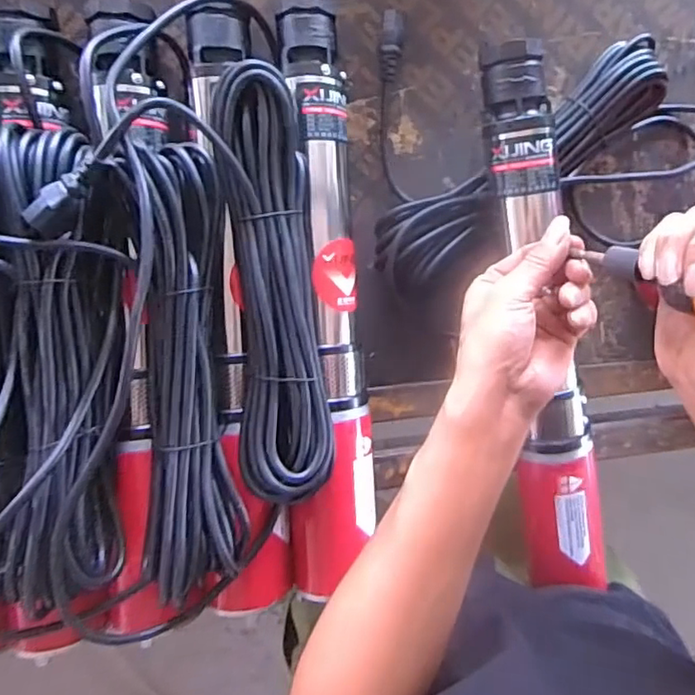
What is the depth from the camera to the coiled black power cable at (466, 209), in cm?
56.7
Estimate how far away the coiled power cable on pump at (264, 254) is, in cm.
46.1
